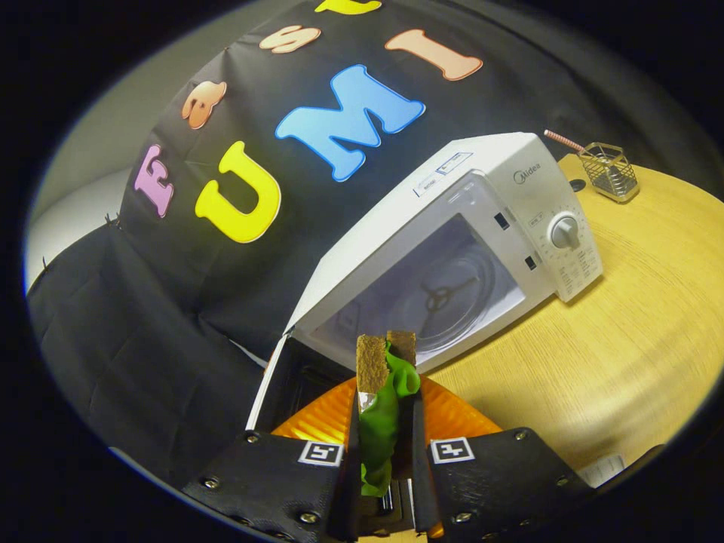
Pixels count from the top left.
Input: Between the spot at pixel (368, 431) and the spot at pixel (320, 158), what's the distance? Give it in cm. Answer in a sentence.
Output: A straight line from the spot at pixel (368, 431) to the spot at pixel (320, 158) would be 67 cm long.
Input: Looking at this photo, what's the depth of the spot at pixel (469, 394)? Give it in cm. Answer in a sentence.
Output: The spot at pixel (469, 394) has a depth from the camera of 27 cm.
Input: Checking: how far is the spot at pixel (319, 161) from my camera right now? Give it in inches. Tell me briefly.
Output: The depth of the spot at pixel (319, 161) is 24 in.
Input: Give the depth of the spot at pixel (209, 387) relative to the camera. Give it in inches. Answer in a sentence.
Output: The z-distance from the camera to the spot at pixel (209, 387) is 27 in.
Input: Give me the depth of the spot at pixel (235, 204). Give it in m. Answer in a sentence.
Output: The range from the camera to the spot at pixel (235, 204) is 0.68 m.
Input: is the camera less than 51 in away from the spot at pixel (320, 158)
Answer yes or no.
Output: yes
